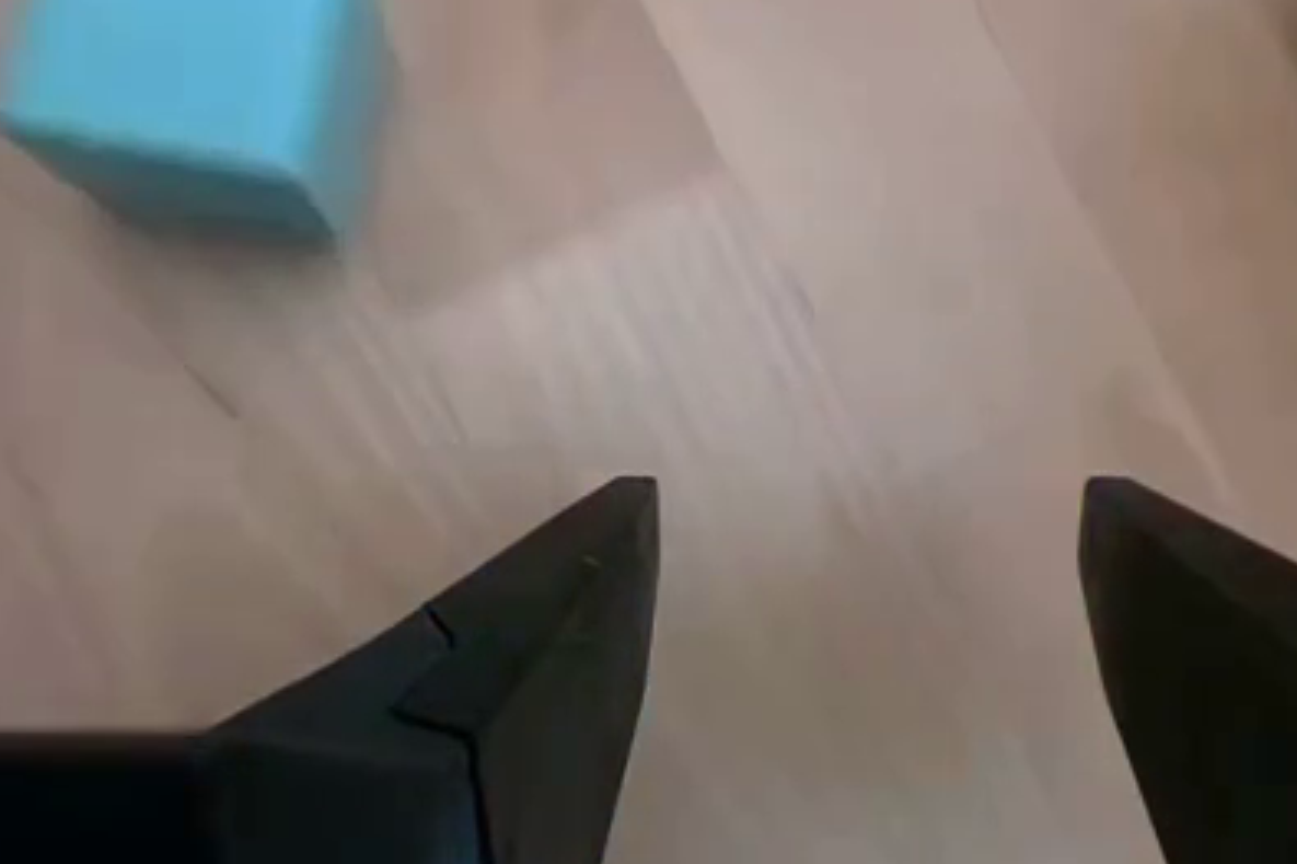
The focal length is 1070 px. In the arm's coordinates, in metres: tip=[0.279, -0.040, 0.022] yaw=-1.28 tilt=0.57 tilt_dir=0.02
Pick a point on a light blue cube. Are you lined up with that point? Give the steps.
Light blue cube: at (192, 47)
Going straight down, the gripper lands at: (806, 519)
Gap right in the image ≈ -0.069 m
Gap up in the image ≈ 0.046 m
Image right, in the arm's axes = (cos(yaw), sin(yaw)) = (cos(-1.28), sin(-1.28)) = (0.287, -0.958)
Image up, in the arm's axes = (-sin(yaw), cos(yaw)) = (0.958, 0.287)
Move = gap right * image right + gap up * image up = -0.069 * (0.287, -0.958) + 0.046 * (0.958, 0.287) = (0.024, 0.079) m
New position = tip + move = (0.279, -0.040) + (0.024, 0.079) = (0.303, 0.039) m
Length of the move = sqrt(0.024^2 + 0.079^2) = 0.083 m
Lined up (within 0.02 m)? 0.083 >= 0.02, so no
